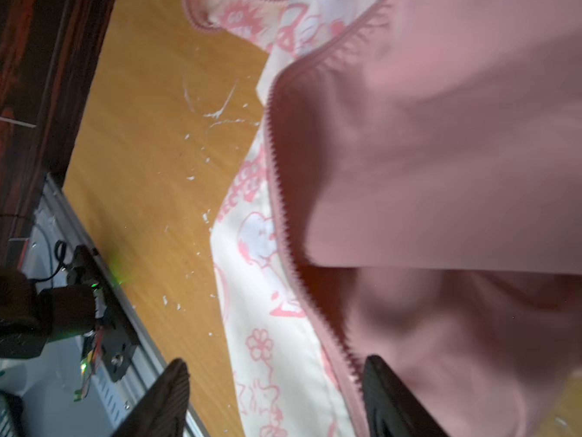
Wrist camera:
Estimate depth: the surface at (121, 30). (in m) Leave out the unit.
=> 0.410
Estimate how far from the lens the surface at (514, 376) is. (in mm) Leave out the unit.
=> 125
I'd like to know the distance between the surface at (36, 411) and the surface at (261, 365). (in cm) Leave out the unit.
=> 62.8
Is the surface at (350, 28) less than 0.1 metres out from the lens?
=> No
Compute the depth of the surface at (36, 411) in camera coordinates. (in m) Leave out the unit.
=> 0.506
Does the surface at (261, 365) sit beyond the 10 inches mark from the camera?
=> No
